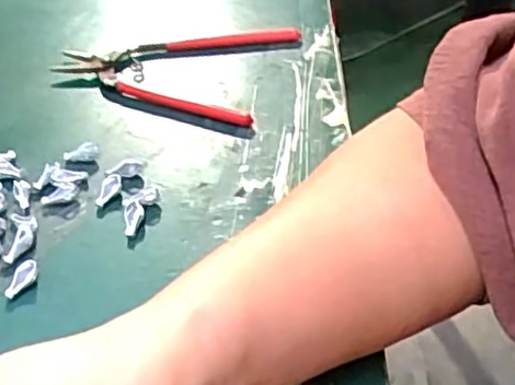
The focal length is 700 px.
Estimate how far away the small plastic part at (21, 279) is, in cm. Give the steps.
Edges: (4, 294), (37, 263)
Real span ~ 2.3 cm
Span in the image = sqrt((37 - 4)**2 + (294 - 263)**2) = 45 px
Distance from the camera = focal length * real span / span in the image = 700 * 2.3 / 45 = 35.8 cm
